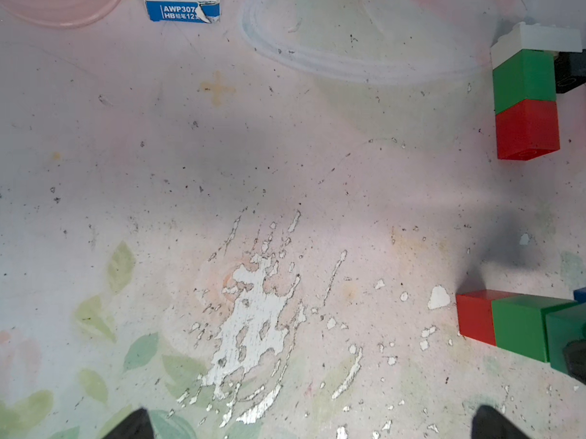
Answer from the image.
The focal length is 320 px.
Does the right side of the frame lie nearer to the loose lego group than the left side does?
yes
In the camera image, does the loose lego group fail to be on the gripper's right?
no
